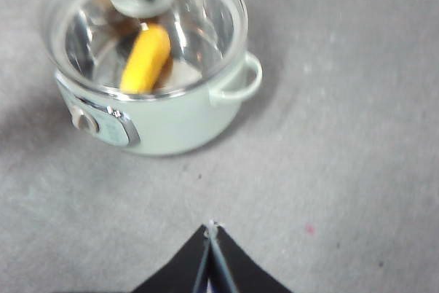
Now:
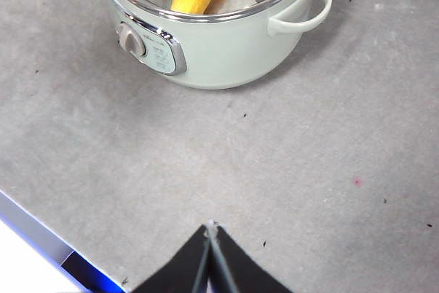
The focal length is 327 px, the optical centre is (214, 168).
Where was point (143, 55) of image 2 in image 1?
[97, 132]
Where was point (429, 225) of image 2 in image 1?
[381, 265]
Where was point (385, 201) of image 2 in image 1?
[338, 246]
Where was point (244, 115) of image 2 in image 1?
[199, 177]
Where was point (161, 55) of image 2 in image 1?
[114, 130]
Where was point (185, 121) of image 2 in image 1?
[142, 188]
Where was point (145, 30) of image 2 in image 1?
[97, 111]
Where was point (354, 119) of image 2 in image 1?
[300, 170]
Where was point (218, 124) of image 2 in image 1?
[175, 188]
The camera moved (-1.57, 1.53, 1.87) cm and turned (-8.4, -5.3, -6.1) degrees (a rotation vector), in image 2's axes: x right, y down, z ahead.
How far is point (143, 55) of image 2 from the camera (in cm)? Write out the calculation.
Same point in image 1: (97, 132)
Lens distortion: small
Corrected for the turn = (97, 132) rotated by (8.4, 5.3, 6.1) degrees = (134, 73)
Shift in y = 73 − 55 = 18 px
Pixels from centre = 73 − 168 = -95 px
Depth = (focal length × move down − pixels from centre × move ahead) / shift = (327 × 1.53 − (-95) × 1.87) / 18 = (500.31 − (-177.65)) / 18 = 677.96 / 18 = 37.7 cm
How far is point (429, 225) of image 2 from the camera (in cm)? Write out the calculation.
Same point in image 1: (381, 265)
Lens distortion: small
Corrected for the turn = (381, 265) rotated by (8.4, 5.3, 6.1) degrees = (405, 237)
Shift in x = 405 − 429 = -24 px
Pixels from centre = 405 − 214 = 191 px
Depth = (focal length × move right − pixels from centre × move ahead) / shift = (327 × (-1.57) − 191 × 1.87) / (-24) = (-513.39 − 357.17) / (-24) = -870.56 / (-24) = 36.3 cm
